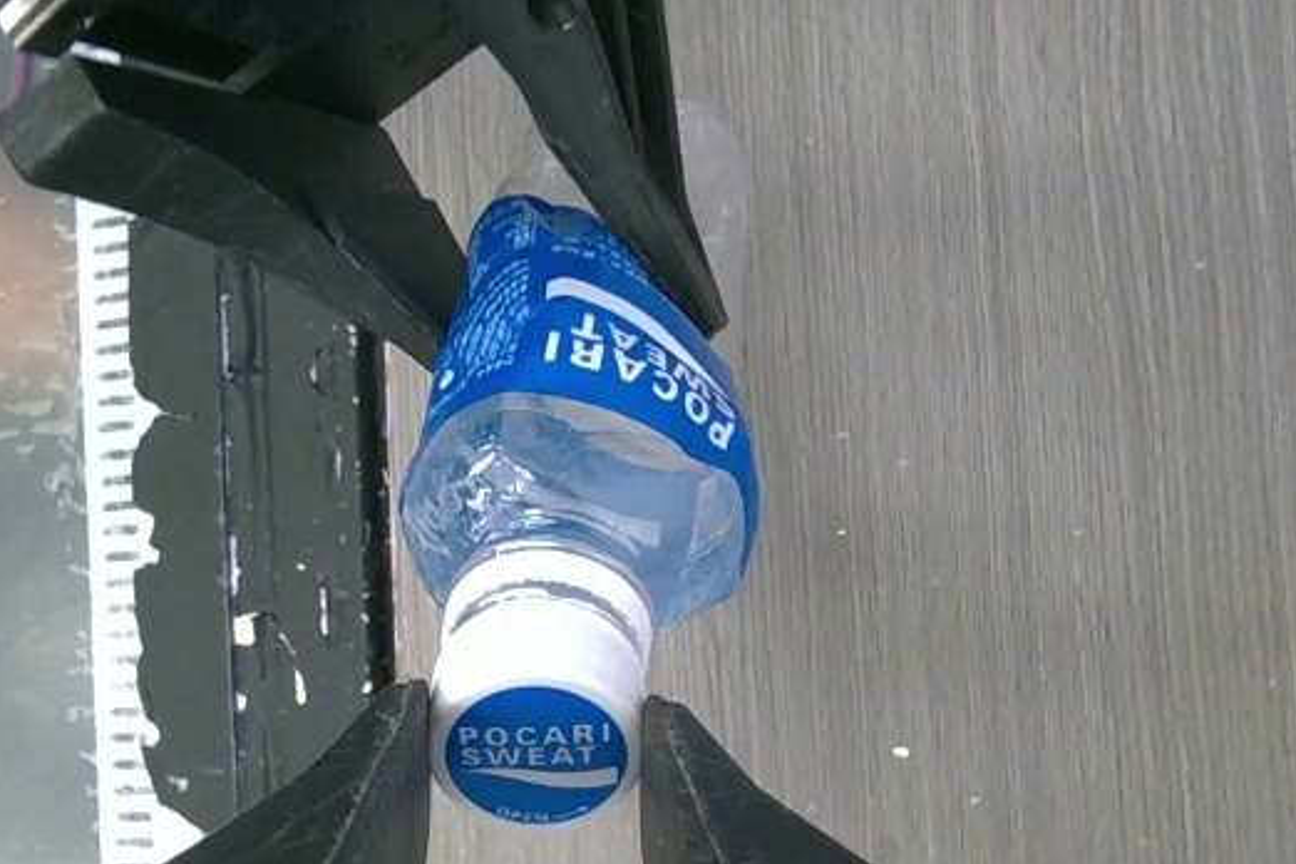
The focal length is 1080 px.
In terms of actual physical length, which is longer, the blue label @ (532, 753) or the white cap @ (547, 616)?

white cap

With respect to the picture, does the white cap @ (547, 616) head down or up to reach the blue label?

down

